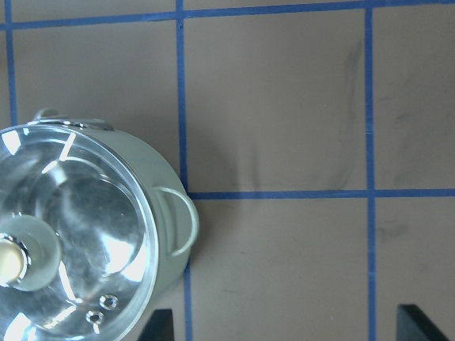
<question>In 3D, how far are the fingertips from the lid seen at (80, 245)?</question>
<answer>~15.3 in</answer>
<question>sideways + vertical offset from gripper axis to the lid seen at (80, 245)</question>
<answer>9.3 in to the left, then 2.2 in down</answer>
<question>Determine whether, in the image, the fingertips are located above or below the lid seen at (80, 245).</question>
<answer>below</answer>
